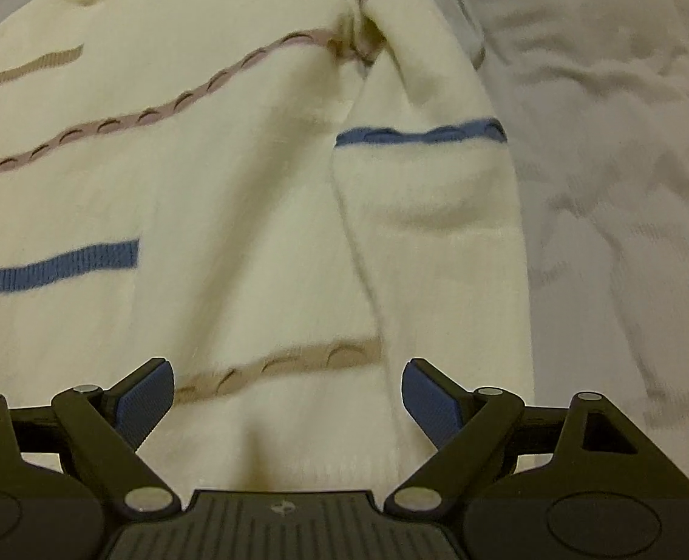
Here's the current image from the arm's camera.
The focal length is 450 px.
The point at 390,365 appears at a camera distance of 0.24 m.
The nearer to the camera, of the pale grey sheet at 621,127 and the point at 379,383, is the point at 379,383.
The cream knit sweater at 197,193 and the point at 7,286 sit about 0.17 m from each other.
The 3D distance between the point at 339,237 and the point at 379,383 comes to 0.09 m.
